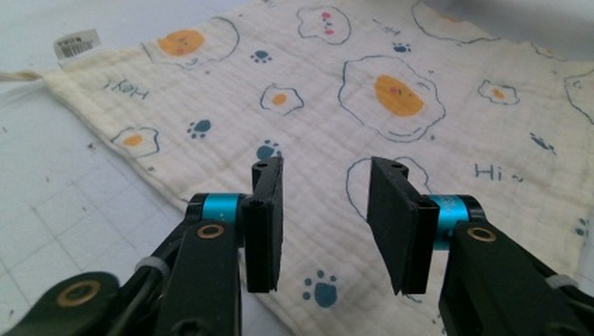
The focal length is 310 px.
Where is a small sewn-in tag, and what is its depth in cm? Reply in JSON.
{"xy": [81, 41], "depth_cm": 24.4}
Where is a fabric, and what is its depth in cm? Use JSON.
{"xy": [327, 83], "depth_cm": 21.9}
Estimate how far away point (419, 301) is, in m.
0.13
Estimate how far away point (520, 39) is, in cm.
27.0
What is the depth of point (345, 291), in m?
0.13
